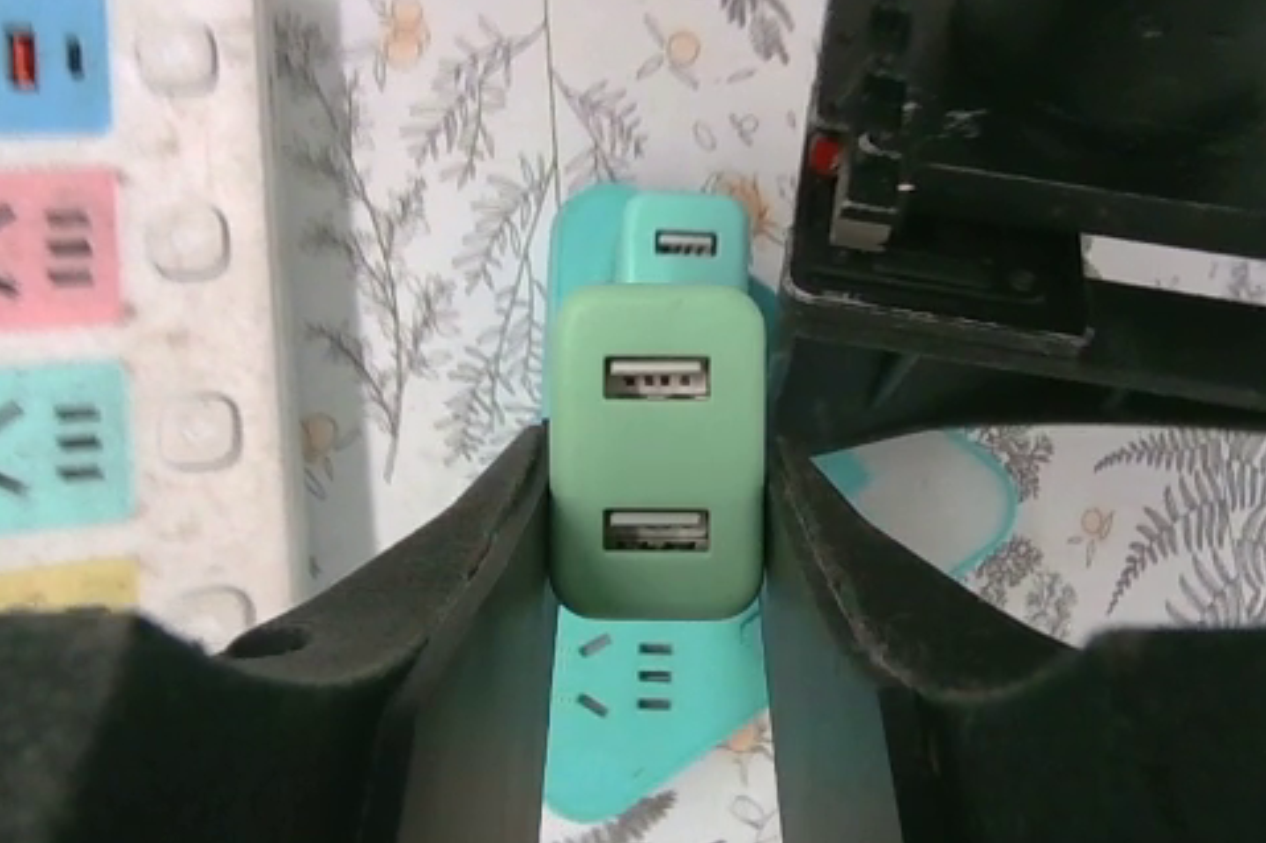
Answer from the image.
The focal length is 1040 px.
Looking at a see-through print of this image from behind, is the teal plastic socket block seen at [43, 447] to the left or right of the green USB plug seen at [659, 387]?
Right
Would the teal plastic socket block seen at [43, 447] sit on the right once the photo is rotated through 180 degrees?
Yes
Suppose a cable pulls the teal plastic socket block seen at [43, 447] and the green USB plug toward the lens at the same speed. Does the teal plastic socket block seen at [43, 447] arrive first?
No
